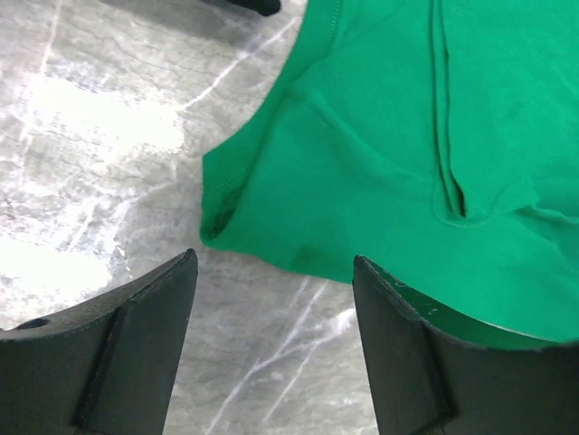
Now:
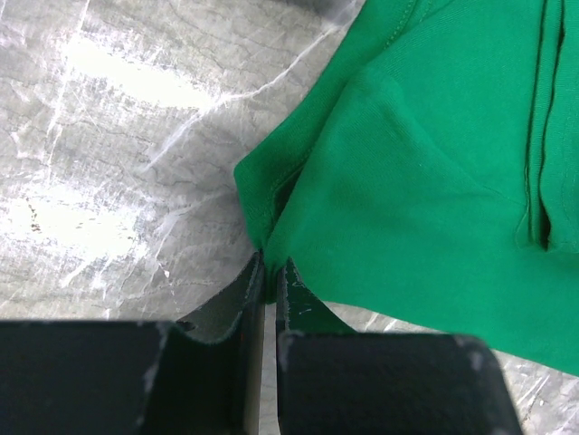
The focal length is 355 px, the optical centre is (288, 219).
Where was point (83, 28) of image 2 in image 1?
[48, 62]
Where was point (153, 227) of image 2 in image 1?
[109, 214]
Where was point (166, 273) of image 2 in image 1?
[122, 252]
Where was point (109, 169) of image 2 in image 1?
[71, 168]
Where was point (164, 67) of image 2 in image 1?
[112, 88]
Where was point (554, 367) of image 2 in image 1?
hidden
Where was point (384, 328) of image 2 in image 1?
[314, 296]
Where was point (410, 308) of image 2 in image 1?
[333, 277]
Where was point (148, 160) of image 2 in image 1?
[103, 160]
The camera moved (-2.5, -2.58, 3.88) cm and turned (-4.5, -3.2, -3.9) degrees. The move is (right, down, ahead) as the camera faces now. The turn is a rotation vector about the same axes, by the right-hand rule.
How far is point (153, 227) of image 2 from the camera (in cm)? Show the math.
Same point in image 1: (109, 214)
Lens distortion: small
Without the rotation = (109, 214) rotated by (4.5, 3.2, 3.9) degrees = (134, 175)
Shift in y = 175 − 227 = -52 px
Pixels from centre = 175 − 219 = -44 px
Depth = (focal length × move down − pixels from centre × move ahead) / shift = (355 × (-2.58) − (-44) × 3.88) / (-52) = (-915.9 − (-170.72)) / (-52) = -745.18 / (-52) = 14.3 cm
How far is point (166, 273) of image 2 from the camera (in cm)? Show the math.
Same point in image 1: (122, 252)
Lens distortion: small
Without the rotation = (122, 252) rotated by (4.5, 3.2, 3.9) degrees = (145, 213)
Shift in y = 213 − 273 = -60 px
Pixels from centre = 213 − 219 = -6 px
Depth = (focal length × move down − pixels from centre × move ahead) / shift = (355 × (-2.58) − (-6) × 3.88) / (-60) = (-915.9 − (-23.28)) / (-60) = -892.62 / (-60) = 14.9 cm
